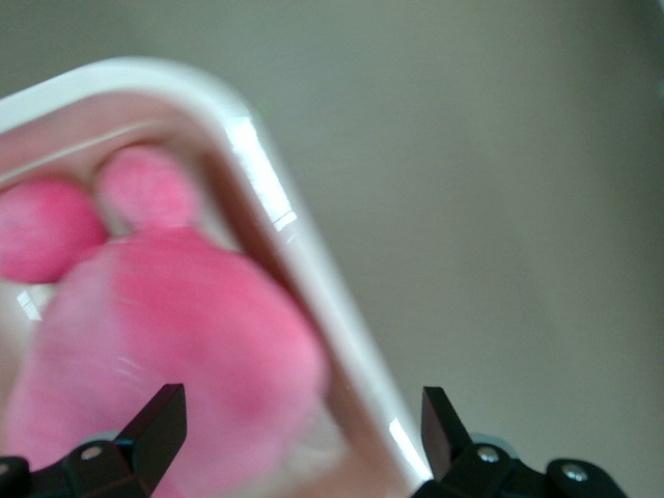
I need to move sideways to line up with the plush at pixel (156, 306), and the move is 7.8 cm to the left.
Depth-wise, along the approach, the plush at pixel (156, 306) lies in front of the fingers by 4.1 cm.
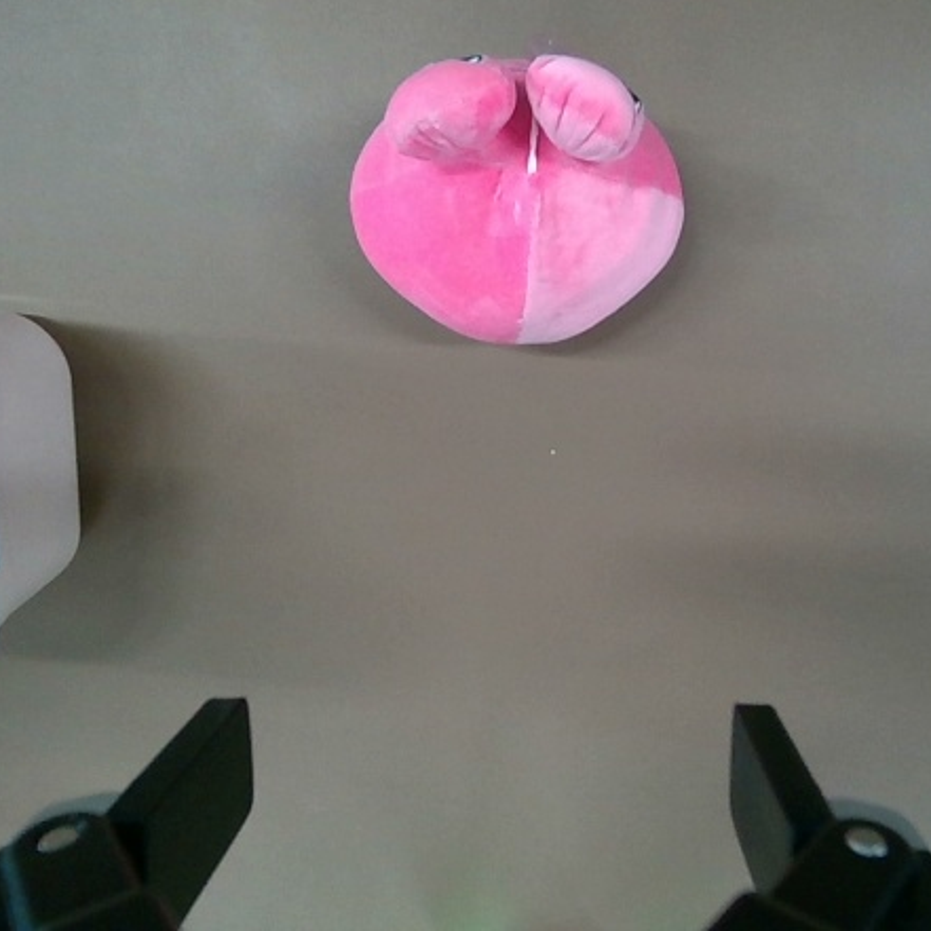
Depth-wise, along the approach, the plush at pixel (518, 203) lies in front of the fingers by 24.6 cm.
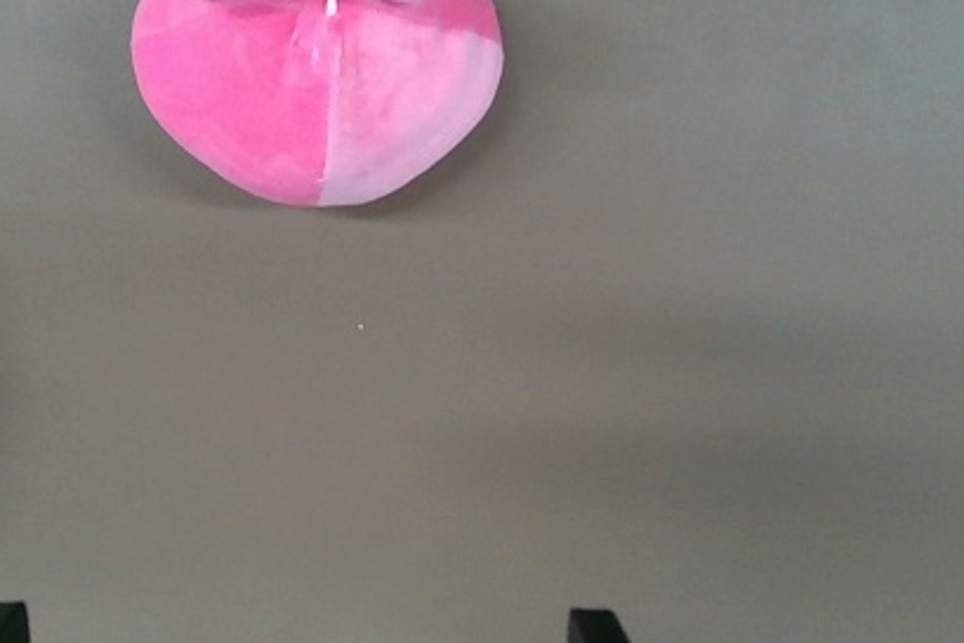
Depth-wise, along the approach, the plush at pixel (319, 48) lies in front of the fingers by 24.6 cm.
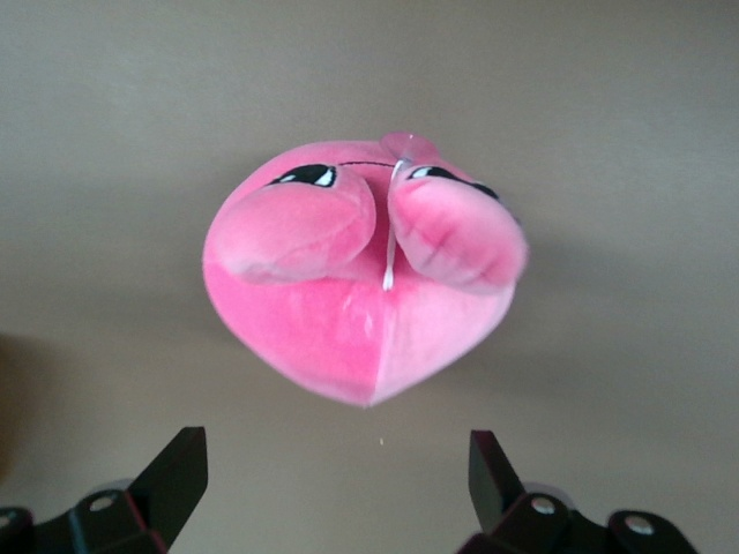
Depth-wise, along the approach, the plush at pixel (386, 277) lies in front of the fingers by 3.4 cm.
